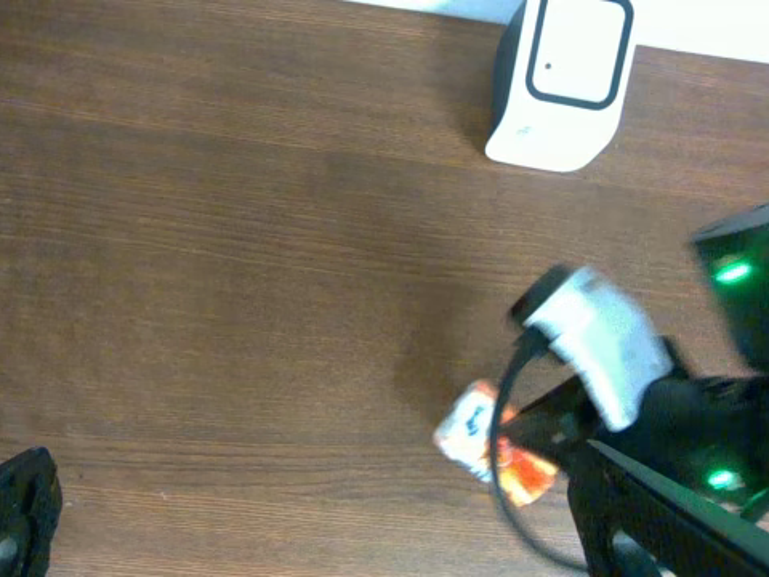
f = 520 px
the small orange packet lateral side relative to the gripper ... Right
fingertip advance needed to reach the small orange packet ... 19.9 centimeters
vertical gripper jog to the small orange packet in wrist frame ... Down: 20.2 centimeters
